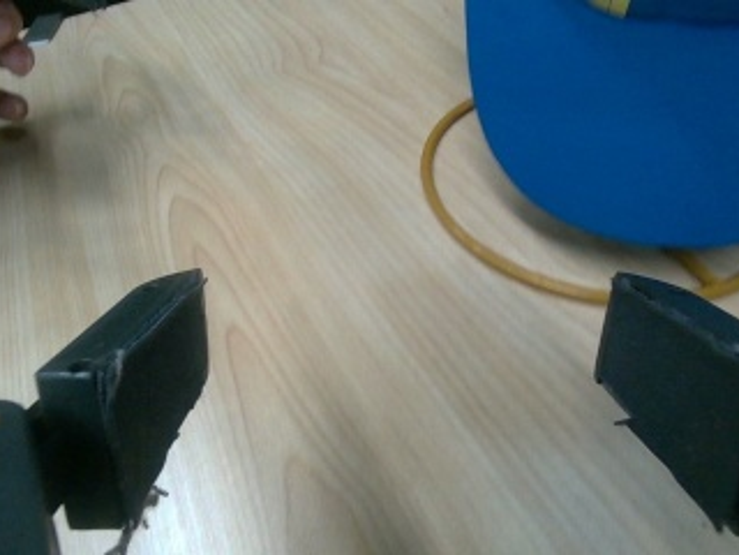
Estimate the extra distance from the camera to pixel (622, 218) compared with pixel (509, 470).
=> 2.8 cm
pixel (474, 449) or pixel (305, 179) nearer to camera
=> pixel (474, 449)
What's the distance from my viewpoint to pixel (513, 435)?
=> 16.0 cm
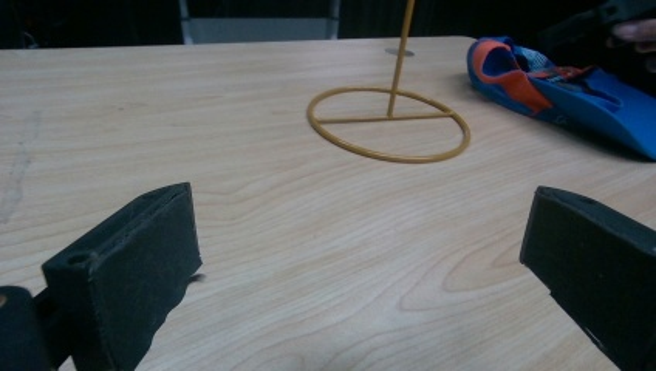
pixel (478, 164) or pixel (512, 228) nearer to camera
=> pixel (512, 228)
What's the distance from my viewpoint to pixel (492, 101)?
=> 41.2 cm
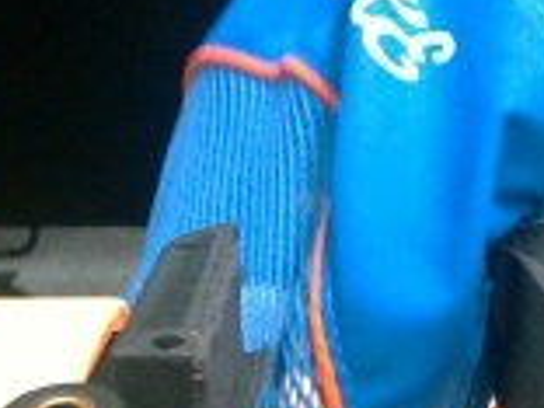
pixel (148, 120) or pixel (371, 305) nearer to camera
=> pixel (371, 305)
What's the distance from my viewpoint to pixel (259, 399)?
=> 10.0 cm
